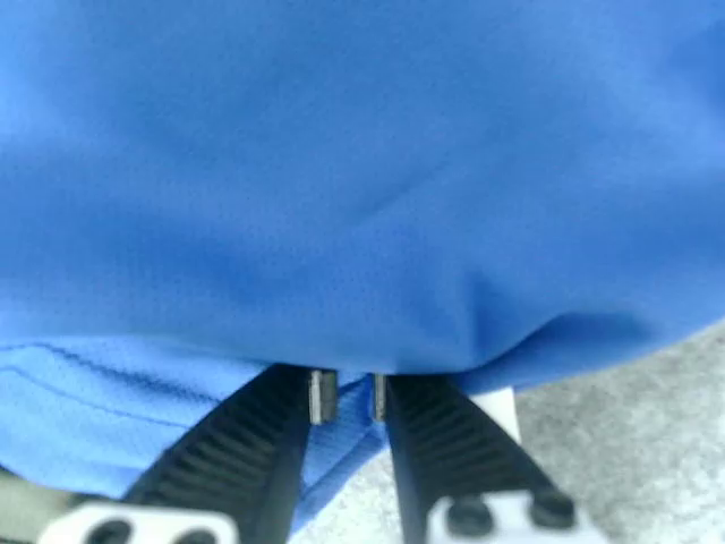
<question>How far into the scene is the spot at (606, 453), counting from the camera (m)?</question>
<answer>0.140 m.</answer>
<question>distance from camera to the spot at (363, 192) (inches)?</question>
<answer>4.1 in.</answer>
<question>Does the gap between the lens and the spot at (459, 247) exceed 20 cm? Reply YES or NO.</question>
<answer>NO.</answer>
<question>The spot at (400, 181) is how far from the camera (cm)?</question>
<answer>10.3 cm.</answer>
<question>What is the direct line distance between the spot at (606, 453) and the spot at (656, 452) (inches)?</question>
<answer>0.6 in.</answer>
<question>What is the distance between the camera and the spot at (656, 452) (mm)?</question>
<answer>141 mm.</answer>
